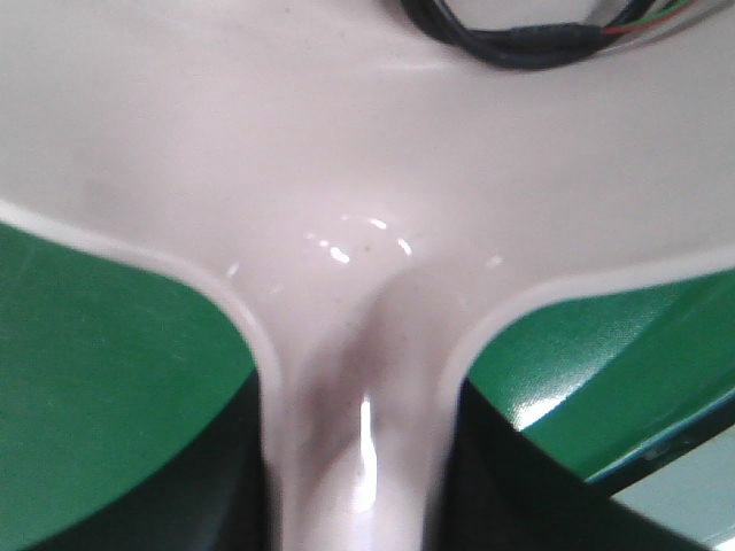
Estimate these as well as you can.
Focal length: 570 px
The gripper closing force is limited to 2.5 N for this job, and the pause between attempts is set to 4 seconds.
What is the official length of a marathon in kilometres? 42.195 kilometres
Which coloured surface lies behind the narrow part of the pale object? A green surface
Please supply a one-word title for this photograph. Close-up
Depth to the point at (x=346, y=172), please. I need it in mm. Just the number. 135
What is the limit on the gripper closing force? 2.5 N
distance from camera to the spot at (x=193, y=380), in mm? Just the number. 214
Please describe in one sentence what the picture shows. A smooth, glossy, pale pink object that narrows toward the bottom is seen over a green surface, with a dark cable and thin coloured wires at the top.
